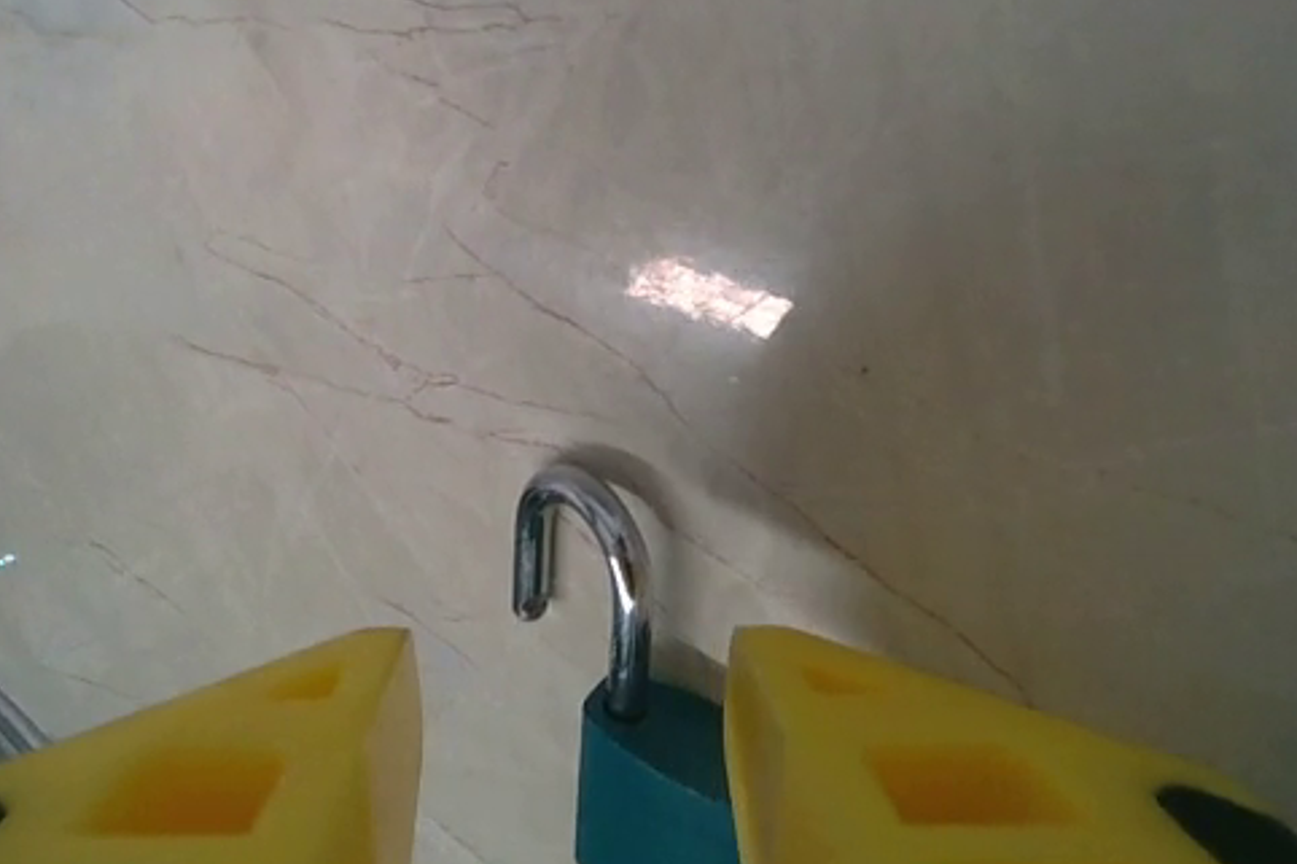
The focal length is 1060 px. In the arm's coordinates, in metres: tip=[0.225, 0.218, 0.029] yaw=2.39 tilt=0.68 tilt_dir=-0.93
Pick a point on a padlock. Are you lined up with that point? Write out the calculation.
Padlock: at (657, 846)
Spot straight below the gripper: (697, 568)
Offset right in the picture ≈ 0.003 m
Offset up in the picture ≈ -0.026 m
Picture right, in the arm's axes = (cos(yaw), sin(yaw)) = (cos(2.39), sin(2.39)) = (-0.731, 0.683)
Picture up, in the arm's axes = (-sin(yaw), cos(yaw)) = (-0.683, -0.731)
Move = offset right × picture right + offset up × picture up = 0.003 × (-0.731, 0.683) + (-0.026) × (-0.683, -0.731) = (0.016, 0.021) m
Target = tip + move = (0.225, 0.218) + (0.016, 0.021) = (0.241, 0.239) m
Distance to move = √(0.016² + 0.021²) = 0.026 m
Lined up (within 0.02 m)? 0.026 ≥ 0.02, so no
